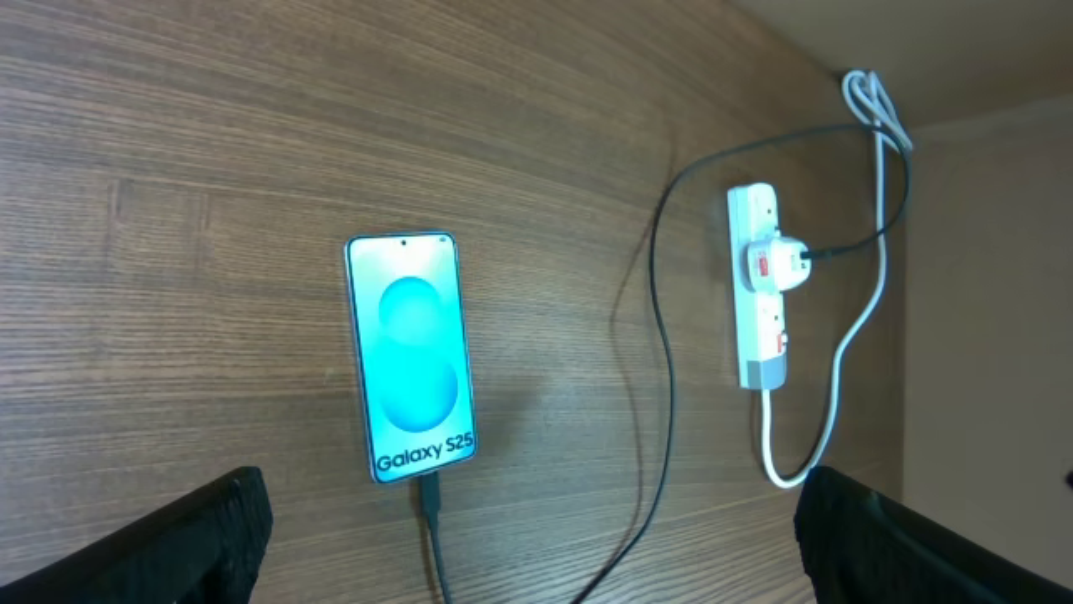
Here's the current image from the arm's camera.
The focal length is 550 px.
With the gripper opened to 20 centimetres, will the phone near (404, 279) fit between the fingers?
Yes

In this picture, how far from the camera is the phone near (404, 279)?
The depth is 32.9 centimetres.

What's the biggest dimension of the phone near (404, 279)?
I'd say 14.6 centimetres.

